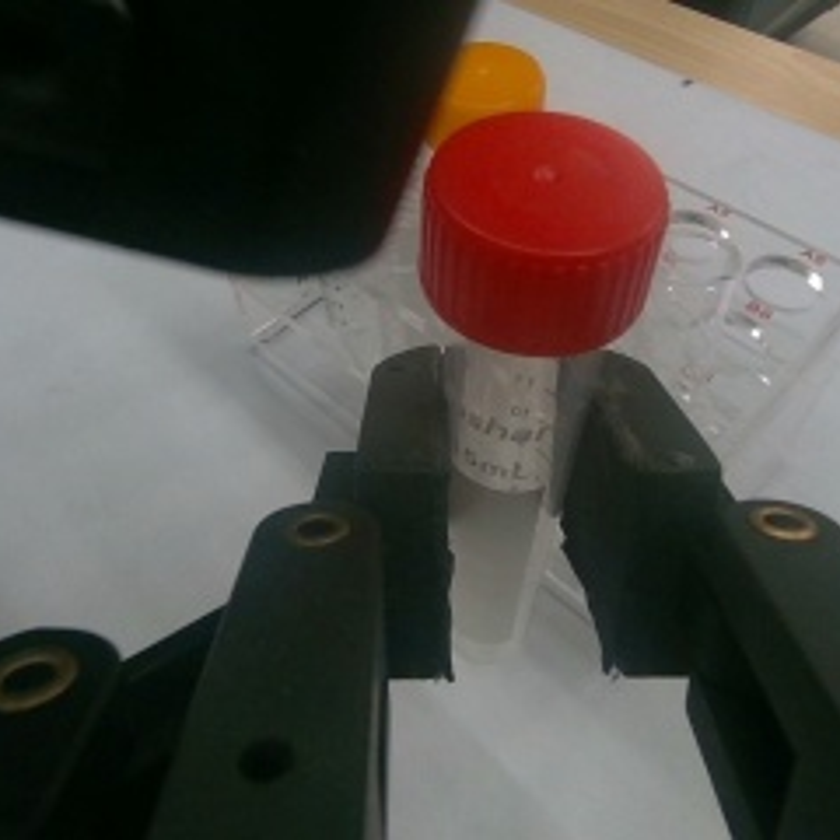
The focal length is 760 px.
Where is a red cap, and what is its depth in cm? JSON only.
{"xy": [547, 194], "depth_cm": 5.6}
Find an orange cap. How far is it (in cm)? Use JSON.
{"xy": [495, 85], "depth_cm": 12.4}
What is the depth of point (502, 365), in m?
0.064
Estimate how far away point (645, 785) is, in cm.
17.2
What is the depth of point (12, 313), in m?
0.266
